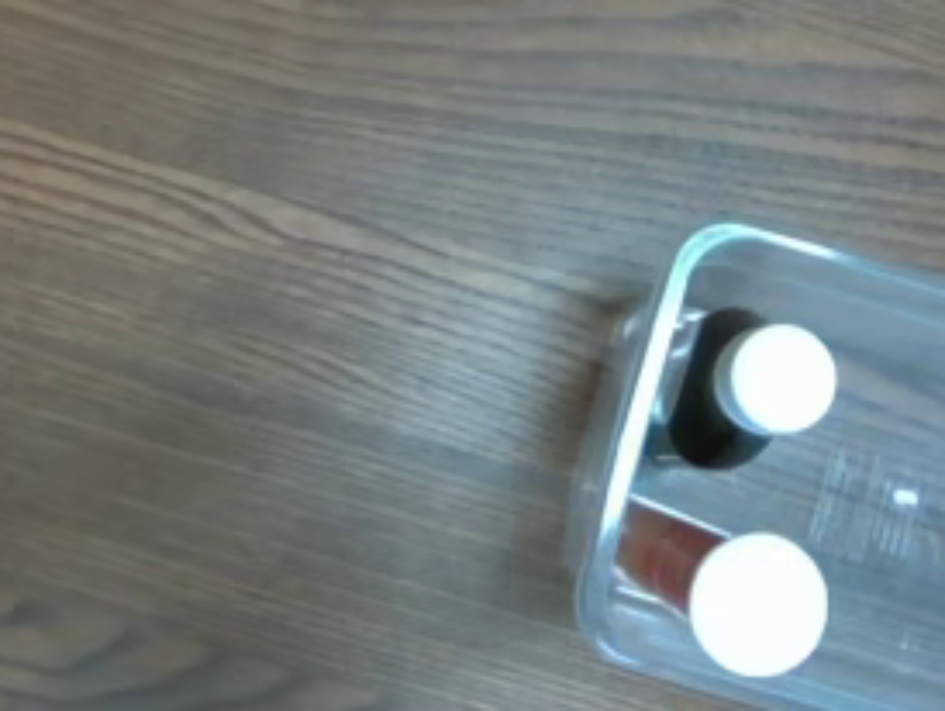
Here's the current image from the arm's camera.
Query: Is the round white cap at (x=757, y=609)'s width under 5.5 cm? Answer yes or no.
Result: yes
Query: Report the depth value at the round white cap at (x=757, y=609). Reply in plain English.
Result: The round white cap at (x=757, y=609) appears at a camera distance of 27.4 cm.
